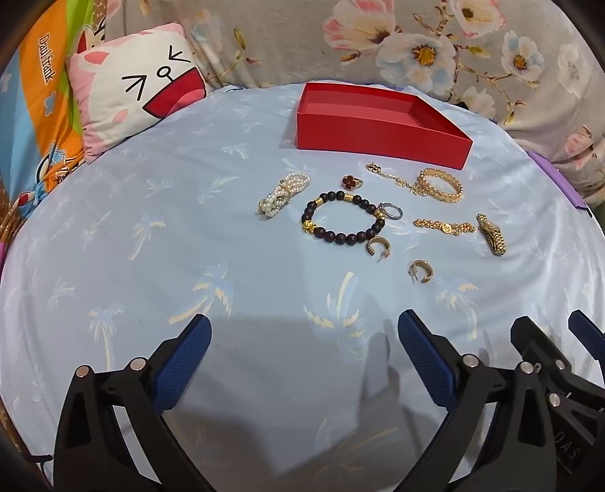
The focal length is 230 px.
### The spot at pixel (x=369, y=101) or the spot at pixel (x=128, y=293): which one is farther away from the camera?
the spot at pixel (x=369, y=101)

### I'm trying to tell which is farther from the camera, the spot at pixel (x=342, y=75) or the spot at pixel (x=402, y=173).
the spot at pixel (x=342, y=75)

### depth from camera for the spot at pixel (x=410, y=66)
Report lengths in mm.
approximately 420 mm

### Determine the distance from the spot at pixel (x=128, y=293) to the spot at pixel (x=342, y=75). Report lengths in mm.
approximately 648 mm

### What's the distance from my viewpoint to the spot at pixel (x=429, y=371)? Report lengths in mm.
approximately 73 mm

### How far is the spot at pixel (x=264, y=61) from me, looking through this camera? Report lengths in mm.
approximately 472 mm

